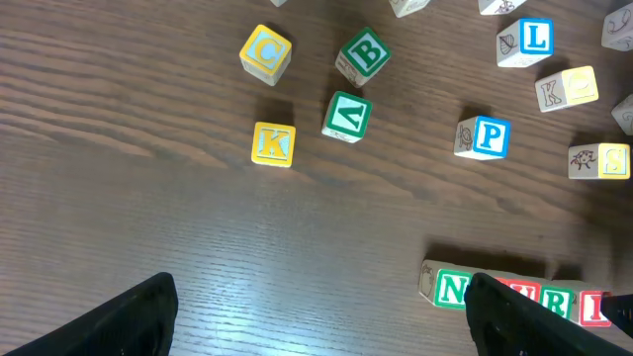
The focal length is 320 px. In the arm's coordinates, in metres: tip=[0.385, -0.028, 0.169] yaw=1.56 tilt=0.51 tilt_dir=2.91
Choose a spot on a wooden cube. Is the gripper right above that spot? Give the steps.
Wooden cube: pixel (568, 89)
Spot straight below the gripper: (290, 226)
Error right in the picture ≈ 0.229 m
Error up in the picture ≈ 0.118 m
Picture right, in the arm's axes = (cos(yaw), sin(yaw)) = (cos(1.56), sin(1.56)) = (0.011, 1.000)
Picture up, in the arm's axes = (-sin(yaw), cos(yaw)) = (-1.000, 0.011)
Move = error right × picture right + error up × picture up = 0.229 × (0.011, 1.000) + 0.118 × (-1.000, 0.011) = (-0.115, 0.230) m
New position = tip + move = (0.385, -0.028) + (-0.115, 0.230) = (0.270, 0.202) m
Length of the move = √((-0.115)² + 0.230²) = 0.257 m
Lined up (within 0.02 m)? 0.257 ≥ 0.02, so no
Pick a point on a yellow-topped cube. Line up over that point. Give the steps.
Yellow-topped cube: pixel (273, 137)
Spot straight below the gripper: (290, 226)
Error right in the picture ≈ -0.015 m
Error up in the picture ≈ 0.069 m
Picture right, in the arm's axes = (cos(yaw), sin(yaw)) = (cos(1.56), sin(1.56)) = (0.011, 1.000)
Picture up, in the arm's axes = (-sin(yaw), cos(yaw)) = (-1.000, 0.011)
Move = error right × picture right + error up × picture up = -0.015 × (0.011, 1.000) + 0.069 × (-1.000, 0.011) = (-0.069, -0.014) m
New position = tip + move = (0.385, -0.028) + (-0.069, -0.014) = (0.316, -0.042) m
Length of the move = √((-0.069)² + (-0.014)²) = 0.070 m
Lined up already (within 0.02 m)? 0.070 ≥ 0.02, so no
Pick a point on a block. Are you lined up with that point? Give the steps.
Block: pixel (267, 50)
Spot straight below the gripper: (290, 226)
Error right in the picture ≈ -0.020 m
Error up in the picture ≈ 0.135 m
Picture right, in the arm's axes = (cos(yaw), sin(yaw)) = (cos(1.56), sin(1.56)) = (0.011, 1.000)
Picture up, in the arm's axes = (-sin(yaw), cos(yaw)) = (-1.000, 0.011)
Move = error right × picture right + error up × picture up = -0.020 × (0.011, 1.000) + 0.135 × (-1.000, 0.011) = (-0.135, -0.019) m
New position = tip + move = (0.385, -0.028) + (-0.135, -0.019) = (0.250, -0.047) m
Length of the move = √((-0.135)² + (-0.019)²) = 0.136 m
Lined up (within 0.02 m)? 0.136 ≥ 0.02, so no
